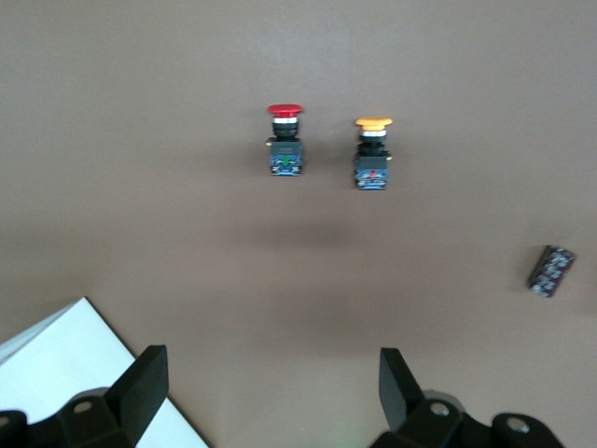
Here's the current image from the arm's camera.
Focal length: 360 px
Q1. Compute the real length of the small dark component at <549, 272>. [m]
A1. 0.065

